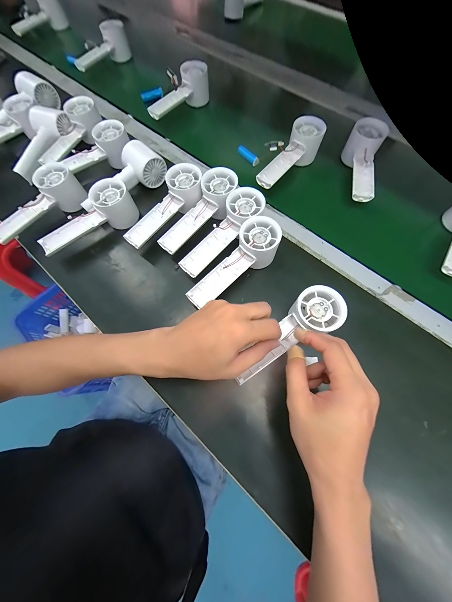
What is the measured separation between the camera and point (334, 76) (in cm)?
95.9

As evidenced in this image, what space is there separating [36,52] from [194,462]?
110.3cm

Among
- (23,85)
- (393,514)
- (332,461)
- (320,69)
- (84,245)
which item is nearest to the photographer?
(332,461)

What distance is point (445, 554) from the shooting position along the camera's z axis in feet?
0.713

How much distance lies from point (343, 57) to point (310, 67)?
0.435 feet

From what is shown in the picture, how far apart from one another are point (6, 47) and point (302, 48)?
1037 mm

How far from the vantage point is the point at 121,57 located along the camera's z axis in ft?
1.838

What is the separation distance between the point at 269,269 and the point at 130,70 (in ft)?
2.464

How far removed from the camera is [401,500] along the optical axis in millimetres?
239

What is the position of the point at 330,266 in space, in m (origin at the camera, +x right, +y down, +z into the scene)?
(0.166, -0.054, 0.331)

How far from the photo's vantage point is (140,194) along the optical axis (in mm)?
395

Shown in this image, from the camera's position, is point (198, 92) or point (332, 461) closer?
point (332, 461)

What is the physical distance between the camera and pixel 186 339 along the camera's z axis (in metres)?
0.201

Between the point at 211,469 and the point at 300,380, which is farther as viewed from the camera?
the point at 211,469

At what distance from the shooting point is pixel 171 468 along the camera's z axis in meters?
0.346

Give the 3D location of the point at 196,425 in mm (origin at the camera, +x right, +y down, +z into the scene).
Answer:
(-37, 157, 261)

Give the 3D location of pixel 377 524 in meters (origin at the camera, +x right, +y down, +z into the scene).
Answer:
(0.169, 0.249, 0.233)

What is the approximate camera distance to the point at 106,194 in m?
0.331

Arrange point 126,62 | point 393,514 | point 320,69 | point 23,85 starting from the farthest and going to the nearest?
point 320,69
point 126,62
point 23,85
point 393,514

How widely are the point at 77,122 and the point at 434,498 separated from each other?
0.782 meters

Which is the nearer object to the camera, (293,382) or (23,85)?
(293,382)

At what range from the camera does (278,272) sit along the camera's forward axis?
33.3 cm

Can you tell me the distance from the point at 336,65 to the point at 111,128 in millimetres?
1143
